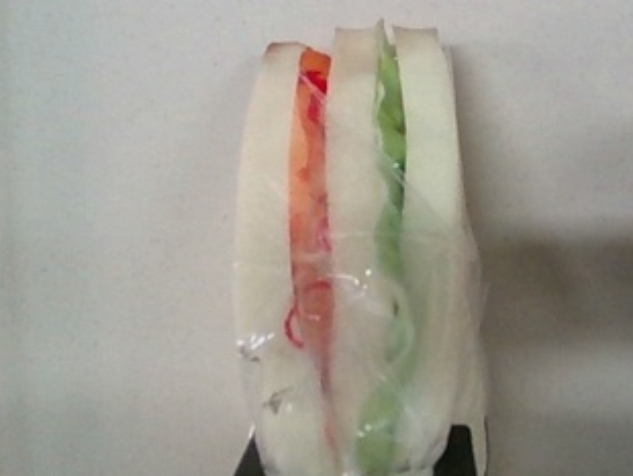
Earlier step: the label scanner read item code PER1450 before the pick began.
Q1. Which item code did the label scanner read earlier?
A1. Item code PER1450

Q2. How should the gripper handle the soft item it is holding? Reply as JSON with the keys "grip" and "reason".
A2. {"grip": "gentle", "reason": "it is soft and can be squashed easily"}

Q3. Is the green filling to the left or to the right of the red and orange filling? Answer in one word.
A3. Right

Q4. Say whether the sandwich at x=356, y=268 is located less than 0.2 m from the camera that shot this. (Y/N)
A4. Y

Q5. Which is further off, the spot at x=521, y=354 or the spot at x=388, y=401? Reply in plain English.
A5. Between the spot at x=521, y=354 and the spot at x=388, y=401, the object deeper in the scene is the spot at x=521, y=354.

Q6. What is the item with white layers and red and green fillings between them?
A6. It is a sandwich in clear plastic wrap.

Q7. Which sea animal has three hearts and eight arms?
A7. An octopus

